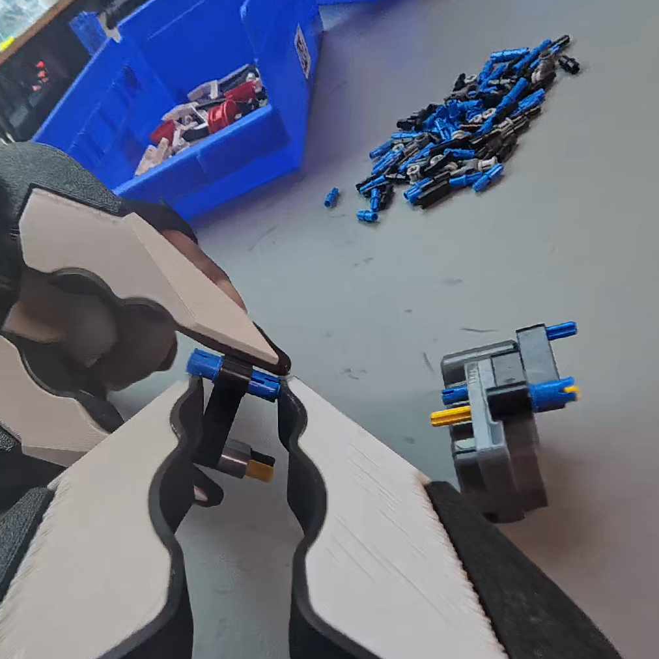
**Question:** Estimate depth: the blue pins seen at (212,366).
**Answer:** around 13.0 cm

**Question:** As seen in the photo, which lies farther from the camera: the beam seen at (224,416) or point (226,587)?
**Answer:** point (226,587)

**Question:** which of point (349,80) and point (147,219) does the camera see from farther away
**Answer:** point (349,80)

